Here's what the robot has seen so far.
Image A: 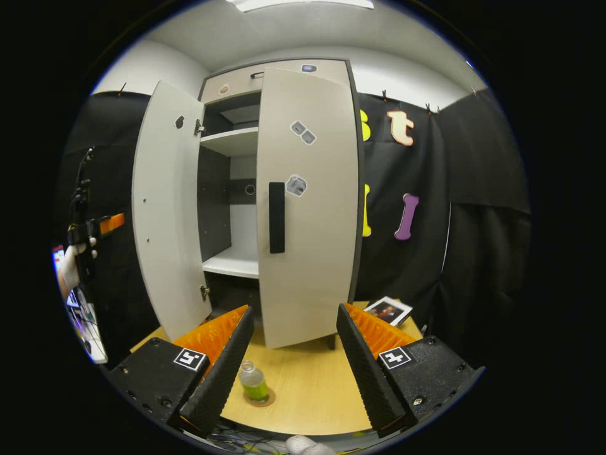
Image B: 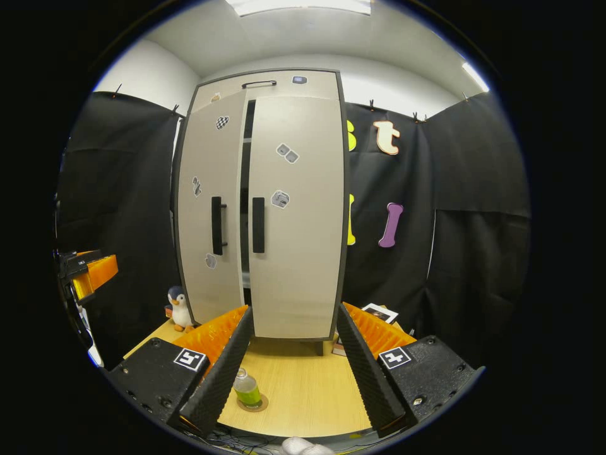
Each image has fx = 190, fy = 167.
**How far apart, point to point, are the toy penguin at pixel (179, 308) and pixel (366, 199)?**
115.4 cm.

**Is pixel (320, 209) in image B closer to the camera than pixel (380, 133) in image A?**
Yes.

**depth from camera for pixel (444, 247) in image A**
101.9 cm.

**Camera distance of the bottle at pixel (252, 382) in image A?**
26.6 cm.

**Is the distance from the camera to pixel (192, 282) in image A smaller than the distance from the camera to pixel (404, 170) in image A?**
Yes.

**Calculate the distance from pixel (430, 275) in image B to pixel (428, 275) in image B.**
3.1 cm.

